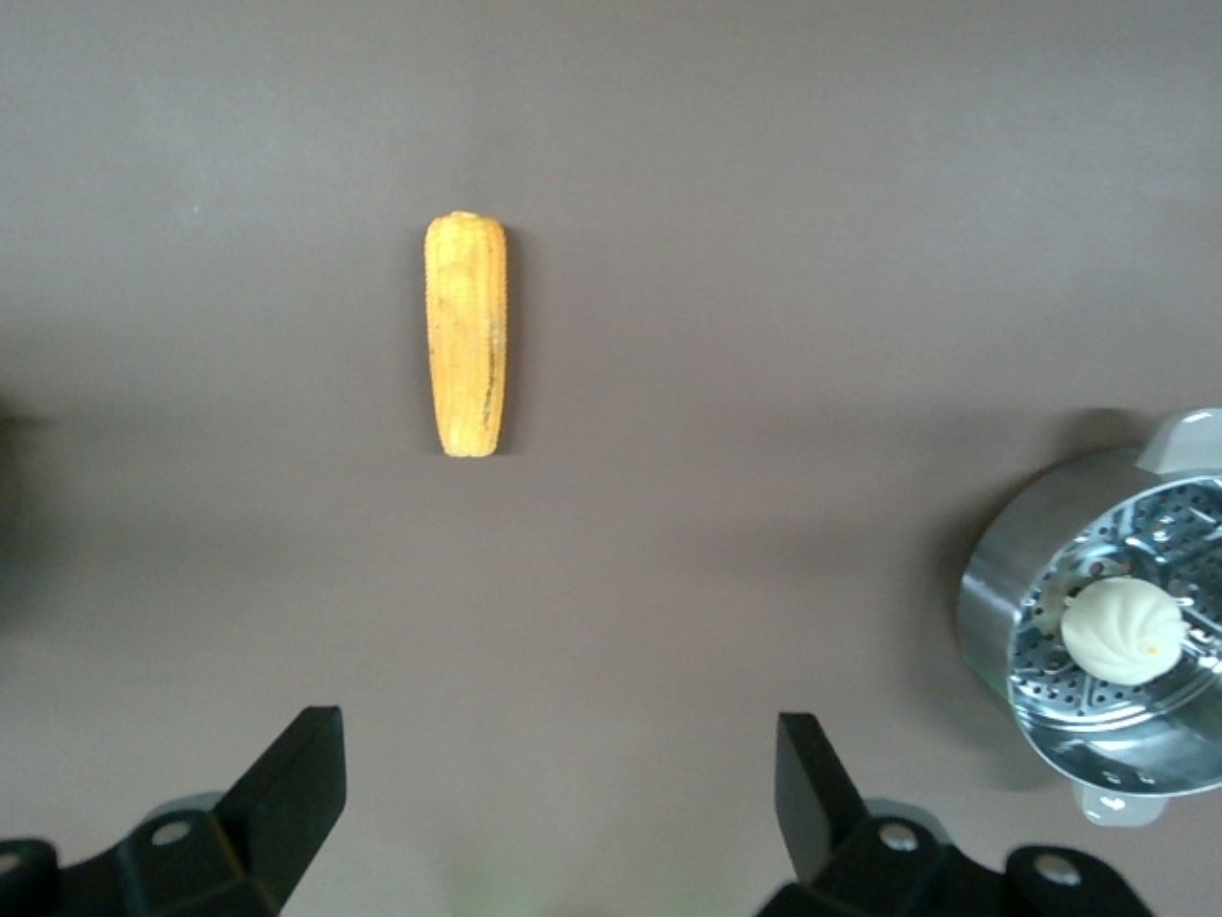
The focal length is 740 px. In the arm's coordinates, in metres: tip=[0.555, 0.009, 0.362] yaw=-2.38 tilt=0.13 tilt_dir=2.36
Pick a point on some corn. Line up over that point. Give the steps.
Corn: at (464, 243)
Where the gripper would land: (592, 422)
Gap right in the image ≈ -0.074 m
Gap up in the image ≈ 0.119 m
Image right, in the arm's axes = (cos(yaw), sin(yaw)) = (cos(-2.38), sin(-2.38)) = (-0.724, -0.690)
Image up, in the arm's axes = (-sin(yaw), cos(yaw)) = (0.690, -0.724)
Move = gap right · image right + gap up · image up = -0.074 · (-0.724, -0.690) + 0.119 · (0.690, -0.724) = (0.136, -0.035) m
Goal = tip + move = (0.555, 0.009) + (0.136, -0.035) = (0.691, -0.026) m
Distance to move = √(0.136² + (-0.035)²) = 0.140 m
Lined up before moving (within 0.02 m)? 0.140 ≥ 0.02, so no
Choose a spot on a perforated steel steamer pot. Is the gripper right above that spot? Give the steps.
Perforated steel steamer pot: at (1066, 511)
Where the gripper would land: (592, 422)
Gap right in the image ≈ 0.308 m
Gap up in the image ≈ -0.053 m
Image right, in the arm's axes = (cos(yaw), sin(yaw)) = (cos(-2.38), sin(-2.38)) = (-0.724, -0.690)
Image up, in the arm's axes = (-sin(yaw), cos(yaw)) = (0.690, -0.724)
Move = gap right · image right + gap up · image up = 0.308 · (-0.724, -0.690) + (-0.053) · (0.690, -0.724) = (-0.260, -0.174) m
Goal = tip + move = (0.555, 0.009) + (-0.260, -0.174) = (0.295, -0.165) m
Distance to move = √((-0.260)² + (-0.174)²) = 0.313 m
Lined up (within 0.02 m)? 0.313 ≥ 0.02, so no
